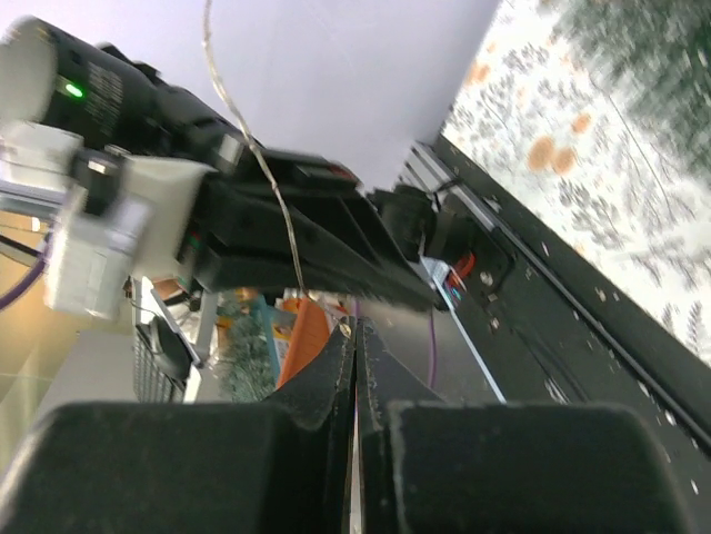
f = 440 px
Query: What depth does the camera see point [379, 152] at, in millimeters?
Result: 817
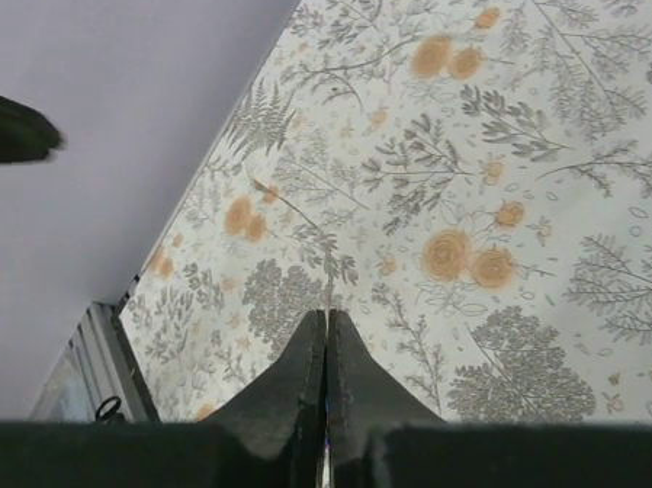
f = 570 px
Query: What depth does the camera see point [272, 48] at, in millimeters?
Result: 720
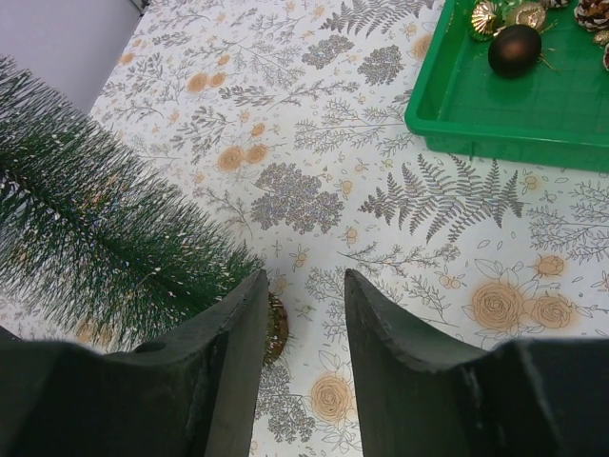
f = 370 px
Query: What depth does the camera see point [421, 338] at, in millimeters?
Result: 80
